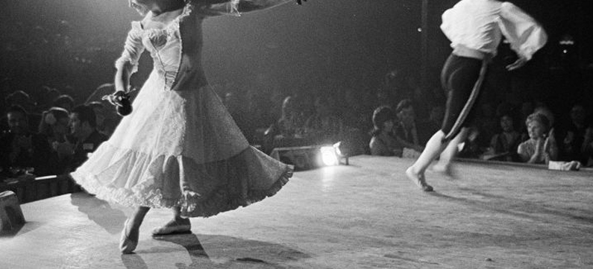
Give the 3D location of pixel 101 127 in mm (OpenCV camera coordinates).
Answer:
(-2139, -82, 7070)

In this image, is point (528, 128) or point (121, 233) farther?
point (528, 128)

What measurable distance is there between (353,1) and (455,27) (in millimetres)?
8672

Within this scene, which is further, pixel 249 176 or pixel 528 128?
pixel 528 128

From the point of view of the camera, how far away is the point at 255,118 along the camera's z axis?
10.2 meters

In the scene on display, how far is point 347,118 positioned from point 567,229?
19.8 feet

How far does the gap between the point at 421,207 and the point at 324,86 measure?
863 cm

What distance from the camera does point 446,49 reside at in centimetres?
1219

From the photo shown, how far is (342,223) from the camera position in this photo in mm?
4220

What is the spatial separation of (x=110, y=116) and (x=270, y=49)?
22.7ft

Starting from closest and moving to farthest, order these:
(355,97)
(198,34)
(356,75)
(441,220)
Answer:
(198,34) → (441,220) → (355,97) → (356,75)

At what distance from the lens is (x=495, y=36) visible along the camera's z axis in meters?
4.92

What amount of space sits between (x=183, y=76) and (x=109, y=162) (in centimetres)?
61

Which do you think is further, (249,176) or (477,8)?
(477,8)

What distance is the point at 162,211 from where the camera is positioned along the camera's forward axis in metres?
4.66

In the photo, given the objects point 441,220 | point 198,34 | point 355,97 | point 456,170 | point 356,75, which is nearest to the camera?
point 198,34

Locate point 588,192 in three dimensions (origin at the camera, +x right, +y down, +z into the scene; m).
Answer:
(2.43, 0.48, 5.47)

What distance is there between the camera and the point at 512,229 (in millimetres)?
4049

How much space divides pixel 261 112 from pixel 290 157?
366 cm

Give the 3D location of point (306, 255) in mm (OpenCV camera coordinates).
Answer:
(50, 634, 3410)

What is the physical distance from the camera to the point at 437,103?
11304 mm

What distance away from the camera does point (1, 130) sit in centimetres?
714

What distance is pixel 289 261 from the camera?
10.8 feet
